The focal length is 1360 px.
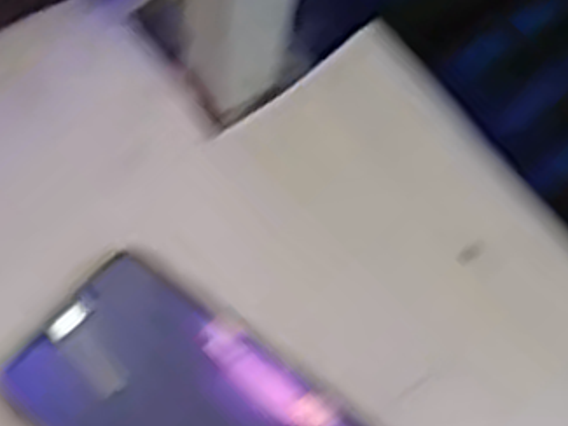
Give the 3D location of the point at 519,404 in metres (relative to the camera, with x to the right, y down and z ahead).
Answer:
(0.092, 0.074, 0.537)

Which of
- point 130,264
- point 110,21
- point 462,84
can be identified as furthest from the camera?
point 462,84

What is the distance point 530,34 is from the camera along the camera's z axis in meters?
0.739

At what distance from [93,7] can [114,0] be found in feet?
0.033

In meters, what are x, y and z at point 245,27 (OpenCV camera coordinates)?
(-0.015, -0.072, 0.520)

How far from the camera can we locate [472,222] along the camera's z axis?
56.2cm

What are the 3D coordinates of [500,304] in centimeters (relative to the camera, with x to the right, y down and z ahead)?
(8.7, 3.7, 55.1)

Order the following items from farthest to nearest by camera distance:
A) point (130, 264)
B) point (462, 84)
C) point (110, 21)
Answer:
point (462, 84), point (110, 21), point (130, 264)

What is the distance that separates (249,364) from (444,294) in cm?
8.9

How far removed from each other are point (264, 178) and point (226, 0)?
0.089 metres

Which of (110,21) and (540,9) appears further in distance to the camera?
(540,9)

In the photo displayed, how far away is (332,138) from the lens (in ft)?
1.863

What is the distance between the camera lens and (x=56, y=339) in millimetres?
511

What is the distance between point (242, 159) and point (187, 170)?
23 mm

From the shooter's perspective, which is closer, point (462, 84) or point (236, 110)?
point (236, 110)

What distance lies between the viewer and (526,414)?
534mm

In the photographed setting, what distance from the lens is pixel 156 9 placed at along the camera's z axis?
59.2cm

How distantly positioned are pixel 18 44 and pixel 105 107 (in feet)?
0.155

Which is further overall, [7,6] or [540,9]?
[540,9]

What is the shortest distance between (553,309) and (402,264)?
2.48 inches

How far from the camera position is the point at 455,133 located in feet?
1.898

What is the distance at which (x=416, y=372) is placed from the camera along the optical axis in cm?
53.8

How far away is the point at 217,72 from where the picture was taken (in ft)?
1.759
